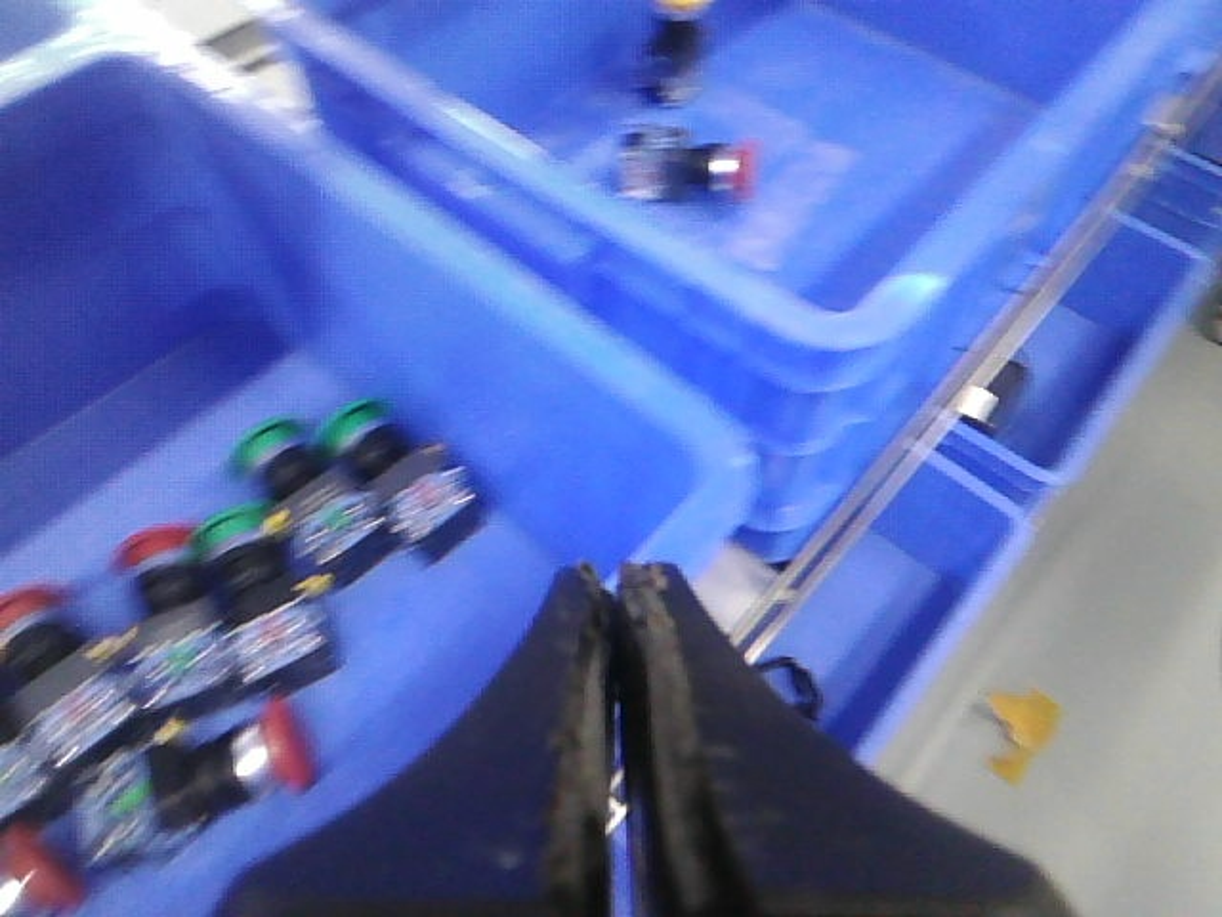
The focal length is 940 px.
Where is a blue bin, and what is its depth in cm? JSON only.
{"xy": [210, 272], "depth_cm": 46.6}
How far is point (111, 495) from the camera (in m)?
0.432
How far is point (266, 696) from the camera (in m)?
0.374
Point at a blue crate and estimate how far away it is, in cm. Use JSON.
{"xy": [881, 625], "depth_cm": 100.3}
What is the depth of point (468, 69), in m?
0.530
